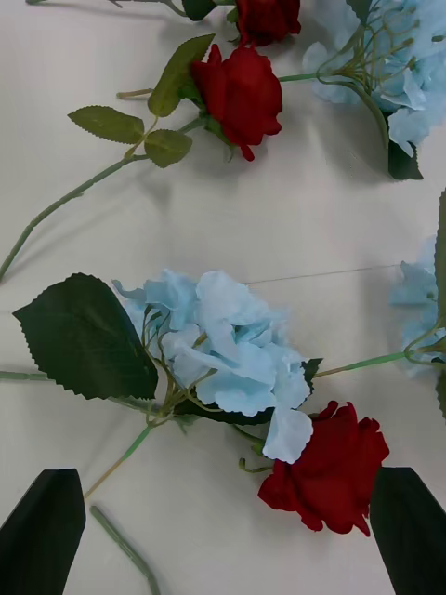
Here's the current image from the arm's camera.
Depth reading at the spot at pixel <431, 444>? Measure in millimetres. Return JSON. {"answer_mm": 277}
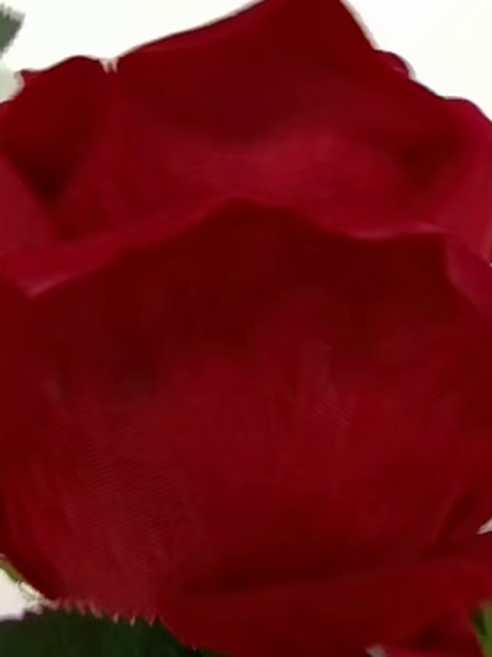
Depth reading at the spot at pixel <405, 27>? Measure in millimetres. Return JSON. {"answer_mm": 341}
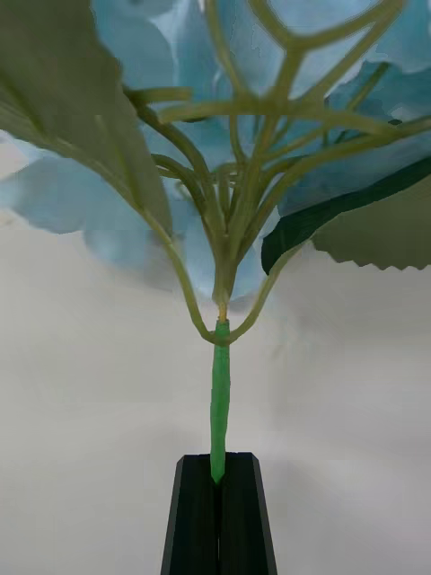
Depth reading at the spot at pixel <136, 328>? Measure in millimetres. Return JSON. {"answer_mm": 144}
